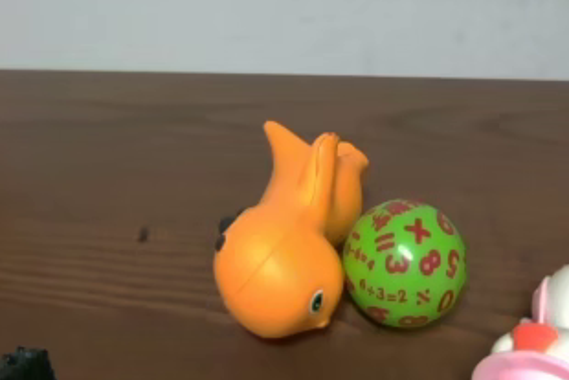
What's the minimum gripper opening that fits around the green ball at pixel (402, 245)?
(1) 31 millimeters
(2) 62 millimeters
(2)
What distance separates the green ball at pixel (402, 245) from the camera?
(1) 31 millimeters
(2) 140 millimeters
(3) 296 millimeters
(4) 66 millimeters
(3)
